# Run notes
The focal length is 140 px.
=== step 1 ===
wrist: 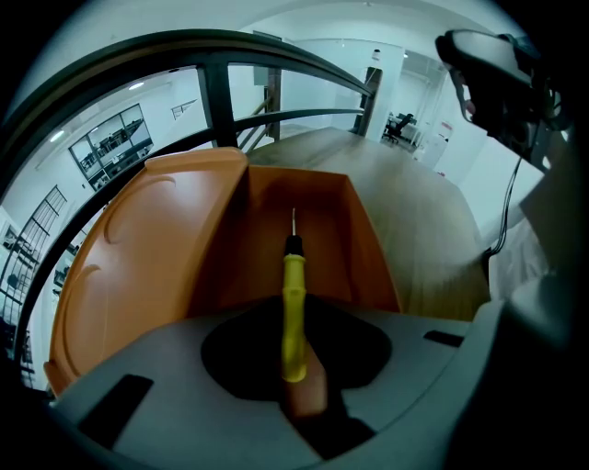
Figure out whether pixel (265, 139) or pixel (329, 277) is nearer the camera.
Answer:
pixel (329, 277)
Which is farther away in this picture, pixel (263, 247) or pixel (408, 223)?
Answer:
pixel (408, 223)
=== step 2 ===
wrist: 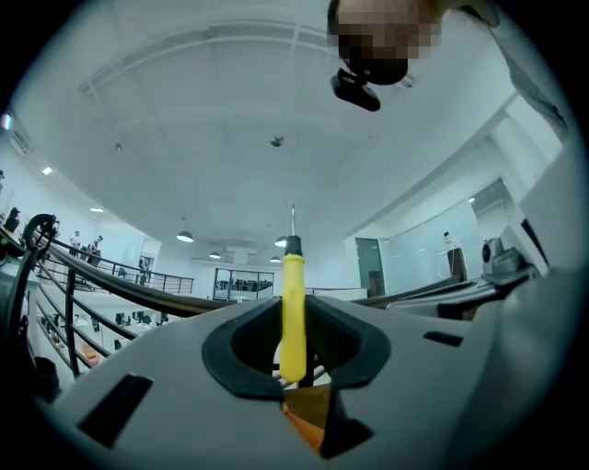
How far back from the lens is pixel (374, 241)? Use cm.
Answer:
391.9 centimetres
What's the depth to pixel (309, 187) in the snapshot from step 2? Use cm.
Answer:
334.8 centimetres
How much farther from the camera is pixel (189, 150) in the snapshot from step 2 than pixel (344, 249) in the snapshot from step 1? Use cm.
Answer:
201.3 centimetres
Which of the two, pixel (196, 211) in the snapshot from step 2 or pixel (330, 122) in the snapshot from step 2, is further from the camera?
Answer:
pixel (196, 211) in the snapshot from step 2
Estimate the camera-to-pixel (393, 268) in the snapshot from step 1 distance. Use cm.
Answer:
13.1 centimetres
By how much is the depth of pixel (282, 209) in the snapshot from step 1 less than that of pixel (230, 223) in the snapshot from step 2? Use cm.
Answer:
438.0 centimetres
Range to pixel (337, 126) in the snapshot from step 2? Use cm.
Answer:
193.6 centimetres
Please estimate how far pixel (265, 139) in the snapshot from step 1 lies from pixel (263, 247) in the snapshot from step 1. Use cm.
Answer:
245.4 centimetres
